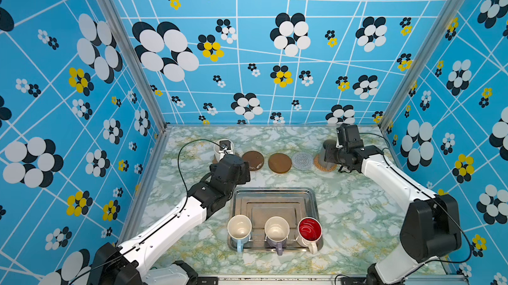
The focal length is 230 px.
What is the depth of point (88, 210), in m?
0.75
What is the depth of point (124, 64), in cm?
93.4
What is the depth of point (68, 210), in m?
0.67
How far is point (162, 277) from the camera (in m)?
0.55
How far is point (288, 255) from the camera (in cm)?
82.4
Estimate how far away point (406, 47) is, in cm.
93.7
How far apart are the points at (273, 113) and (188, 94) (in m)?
0.44
